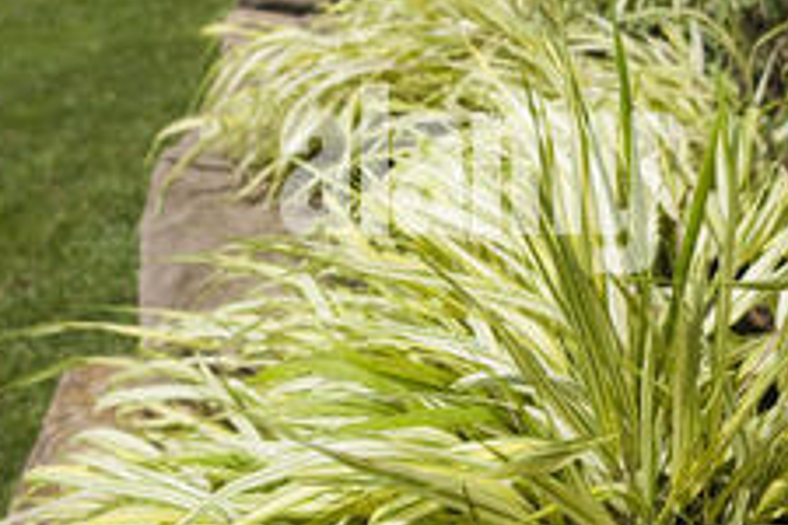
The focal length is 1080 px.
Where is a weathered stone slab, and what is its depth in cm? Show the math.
Pixel: (194, 232)
Edge pixels: (152, 323), (218, 162)
Size in the image = sqrt((218 - 152)^2 + (323 - 162)^2) = 174 px
Physical size ≈ 19.5 cm
Distance from the camera = focal length * physical size / size in the image = 1080 * 19.5 / 174 = 121.0 cm
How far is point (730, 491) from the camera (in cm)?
73.2
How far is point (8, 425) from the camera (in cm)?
120.7
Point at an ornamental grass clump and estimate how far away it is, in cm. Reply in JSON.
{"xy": [474, 29], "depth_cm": 124.9}
